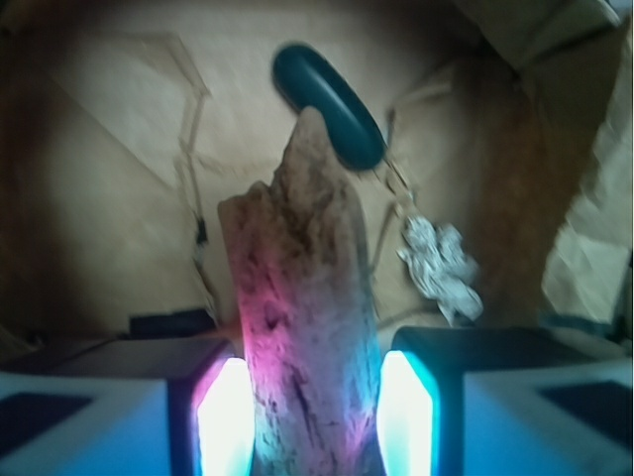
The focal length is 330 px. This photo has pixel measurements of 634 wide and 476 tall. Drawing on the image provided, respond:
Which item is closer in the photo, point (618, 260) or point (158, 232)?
point (618, 260)

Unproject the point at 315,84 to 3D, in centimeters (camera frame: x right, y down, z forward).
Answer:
(0.7, -7.2, 14.8)

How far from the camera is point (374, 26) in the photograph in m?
0.158

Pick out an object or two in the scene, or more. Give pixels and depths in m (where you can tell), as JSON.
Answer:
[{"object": "crumpled pale scrap", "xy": [442, 257], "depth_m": 0.169}, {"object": "wood chip", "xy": [302, 327]}]

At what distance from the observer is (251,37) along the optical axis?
15.2 centimetres

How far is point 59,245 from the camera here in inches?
6.39

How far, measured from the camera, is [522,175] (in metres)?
0.166

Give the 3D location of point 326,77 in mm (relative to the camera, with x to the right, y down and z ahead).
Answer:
(12, -76, 148)

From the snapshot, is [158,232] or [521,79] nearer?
[521,79]

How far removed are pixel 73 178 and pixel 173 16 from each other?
0.300 feet

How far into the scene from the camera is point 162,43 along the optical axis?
0.146 m

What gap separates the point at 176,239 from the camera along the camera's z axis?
0.172 m

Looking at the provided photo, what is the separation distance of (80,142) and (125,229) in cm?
4.7

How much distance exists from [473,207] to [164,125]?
0.174m

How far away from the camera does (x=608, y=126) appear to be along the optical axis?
0.083m

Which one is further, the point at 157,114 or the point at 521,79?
the point at 157,114

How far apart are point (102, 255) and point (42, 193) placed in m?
0.042

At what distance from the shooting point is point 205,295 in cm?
18.2
